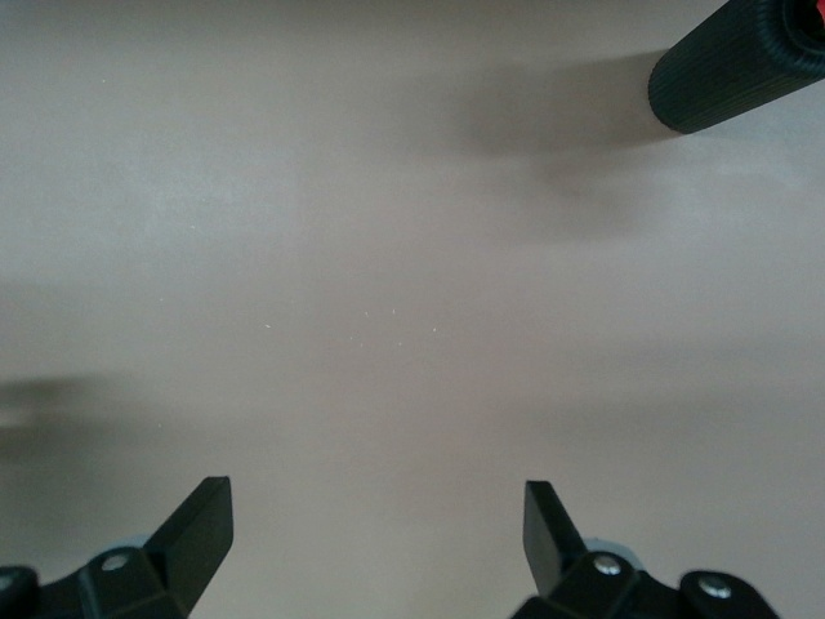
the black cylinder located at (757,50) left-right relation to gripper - Right
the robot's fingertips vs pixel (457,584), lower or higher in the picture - Higher
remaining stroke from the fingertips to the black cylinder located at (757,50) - 24.8 centimetres
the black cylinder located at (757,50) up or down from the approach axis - Up
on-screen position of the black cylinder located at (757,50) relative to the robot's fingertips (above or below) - Above
